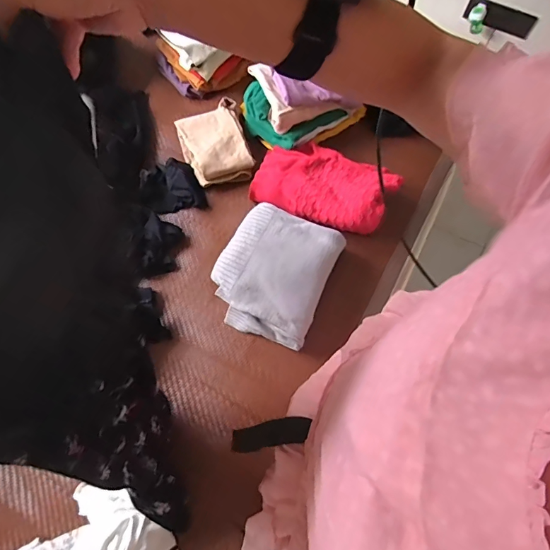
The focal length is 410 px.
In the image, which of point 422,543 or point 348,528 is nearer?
point 422,543

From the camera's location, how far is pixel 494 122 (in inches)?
9.64

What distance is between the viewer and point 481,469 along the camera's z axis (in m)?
0.172

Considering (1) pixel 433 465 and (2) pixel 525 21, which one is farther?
(2) pixel 525 21

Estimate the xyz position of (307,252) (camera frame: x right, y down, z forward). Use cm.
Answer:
(6.5, -4.7, 82.5)

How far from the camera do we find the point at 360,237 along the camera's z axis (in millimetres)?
910

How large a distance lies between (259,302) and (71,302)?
1.139ft

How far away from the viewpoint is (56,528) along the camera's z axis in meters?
0.743

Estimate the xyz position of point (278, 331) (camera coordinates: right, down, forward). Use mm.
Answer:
(6, 112, 799)

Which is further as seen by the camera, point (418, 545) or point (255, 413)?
point (255, 413)

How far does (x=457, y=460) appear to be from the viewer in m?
0.180

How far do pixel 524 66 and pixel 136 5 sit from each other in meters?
0.226

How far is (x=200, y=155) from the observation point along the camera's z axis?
0.934m

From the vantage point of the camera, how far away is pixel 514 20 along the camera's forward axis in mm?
1646

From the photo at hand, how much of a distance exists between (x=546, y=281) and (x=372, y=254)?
0.743 metres

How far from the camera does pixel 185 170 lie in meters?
0.951

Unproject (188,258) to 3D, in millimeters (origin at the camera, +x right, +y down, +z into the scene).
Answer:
(-193, -37, 907)

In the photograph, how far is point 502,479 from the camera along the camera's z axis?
166 millimetres

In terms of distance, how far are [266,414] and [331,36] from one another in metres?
0.685

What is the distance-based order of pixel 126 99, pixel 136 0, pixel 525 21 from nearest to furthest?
1. pixel 136 0
2. pixel 126 99
3. pixel 525 21

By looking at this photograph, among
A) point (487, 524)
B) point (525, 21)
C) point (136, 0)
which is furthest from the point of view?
point (525, 21)

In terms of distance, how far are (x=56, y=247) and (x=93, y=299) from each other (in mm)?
120

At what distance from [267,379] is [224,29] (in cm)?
66.9
